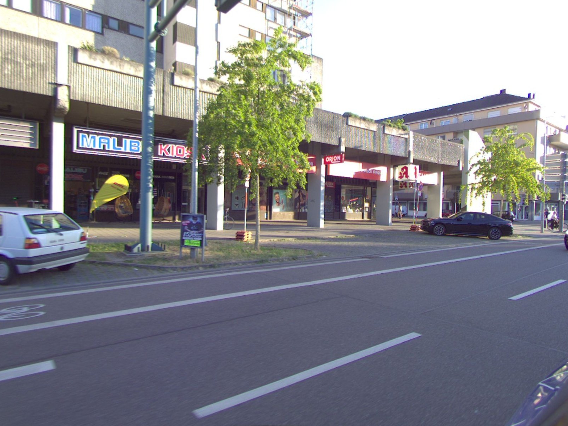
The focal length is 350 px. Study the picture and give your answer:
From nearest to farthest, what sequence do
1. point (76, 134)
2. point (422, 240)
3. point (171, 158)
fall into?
point (76, 134) < point (171, 158) < point (422, 240)

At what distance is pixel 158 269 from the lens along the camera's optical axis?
8.46 m

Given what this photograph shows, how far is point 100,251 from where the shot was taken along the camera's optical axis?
984 centimetres

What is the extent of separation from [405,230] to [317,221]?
17.3 ft

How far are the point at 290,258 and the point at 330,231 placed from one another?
864 cm

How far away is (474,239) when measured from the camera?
18464mm

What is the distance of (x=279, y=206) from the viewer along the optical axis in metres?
27.7

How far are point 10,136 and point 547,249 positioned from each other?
2109 cm

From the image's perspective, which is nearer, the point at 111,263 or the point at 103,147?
the point at 111,263

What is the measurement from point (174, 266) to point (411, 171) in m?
20.4

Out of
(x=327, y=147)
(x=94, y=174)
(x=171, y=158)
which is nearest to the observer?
(x=171, y=158)

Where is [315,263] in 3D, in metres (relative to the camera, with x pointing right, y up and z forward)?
(0.88, -1.40, 10.11)

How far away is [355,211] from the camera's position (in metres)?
32.6

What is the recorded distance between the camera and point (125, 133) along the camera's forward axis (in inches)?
583

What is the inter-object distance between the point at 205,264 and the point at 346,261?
421 cm

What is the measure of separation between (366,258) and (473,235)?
41.7 ft

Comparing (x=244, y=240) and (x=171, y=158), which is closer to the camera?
(x=244, y=240)

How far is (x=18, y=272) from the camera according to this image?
6603 mm

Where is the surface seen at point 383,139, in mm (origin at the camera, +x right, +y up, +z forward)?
(6526, 4615, 23336)

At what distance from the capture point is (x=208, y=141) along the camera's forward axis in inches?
457

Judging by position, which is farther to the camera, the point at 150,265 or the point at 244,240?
the point at 244,240

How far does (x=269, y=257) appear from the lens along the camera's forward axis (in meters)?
10.3

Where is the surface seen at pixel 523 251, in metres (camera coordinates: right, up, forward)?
(9.00, -1.39, 13.74)
